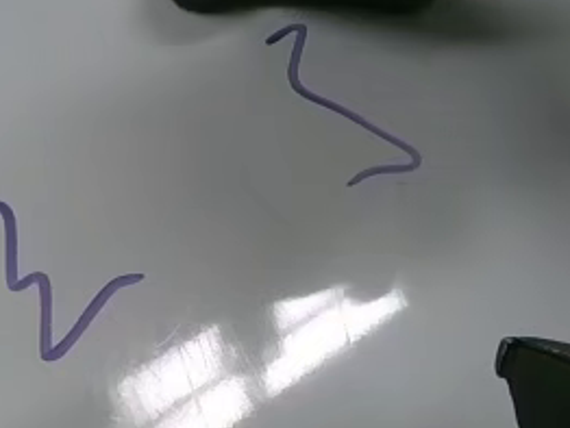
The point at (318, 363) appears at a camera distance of 16.7 cm.
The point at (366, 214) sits 18.8 cm from the camera.
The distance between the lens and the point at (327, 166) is 19.2 cm.
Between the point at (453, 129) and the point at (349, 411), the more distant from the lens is the point at (453, 129).
